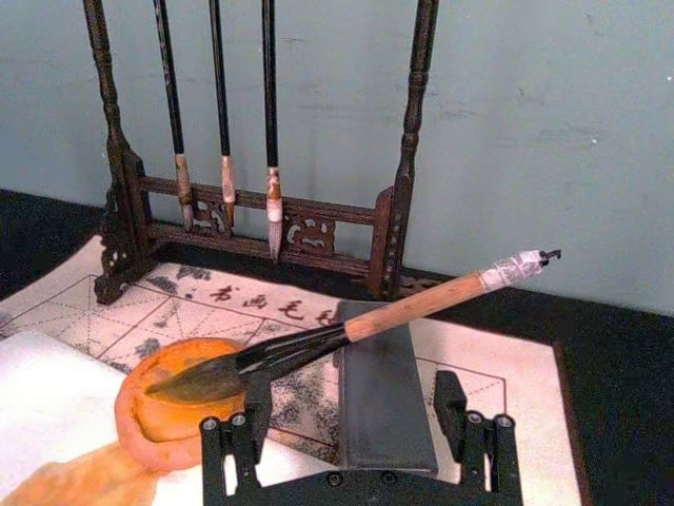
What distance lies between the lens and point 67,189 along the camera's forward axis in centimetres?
58.2

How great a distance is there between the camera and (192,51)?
430 millimetres

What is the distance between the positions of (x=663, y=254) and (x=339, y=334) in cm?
33.2

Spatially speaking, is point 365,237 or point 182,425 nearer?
point 182,425

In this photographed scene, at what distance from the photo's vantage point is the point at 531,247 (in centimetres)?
41.3

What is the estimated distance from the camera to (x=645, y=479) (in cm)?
24.7

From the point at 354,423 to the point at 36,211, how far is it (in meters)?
0.562

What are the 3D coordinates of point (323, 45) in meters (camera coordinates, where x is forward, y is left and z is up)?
(0.387, 0.010, 0.195)

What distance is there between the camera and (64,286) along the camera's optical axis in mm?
403

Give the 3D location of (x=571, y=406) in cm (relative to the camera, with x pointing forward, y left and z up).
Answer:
(28.7, -16.5, -10.7)

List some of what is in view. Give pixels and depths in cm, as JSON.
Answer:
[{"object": "grey block", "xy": [381, 395], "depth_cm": 21.4}]

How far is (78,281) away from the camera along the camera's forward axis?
0.409 metres

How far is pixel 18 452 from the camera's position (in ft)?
0.818

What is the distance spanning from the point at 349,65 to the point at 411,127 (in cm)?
14.4

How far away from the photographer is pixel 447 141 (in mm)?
392

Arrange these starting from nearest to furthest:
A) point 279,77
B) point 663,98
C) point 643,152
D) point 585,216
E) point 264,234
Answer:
1. point 663,98
2. point 643,152
3. point 585,216
4. point 279,77
5. point 264,234

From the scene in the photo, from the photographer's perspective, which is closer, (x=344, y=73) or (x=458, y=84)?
(x=458, y=84)

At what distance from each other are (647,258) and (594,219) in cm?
6.2
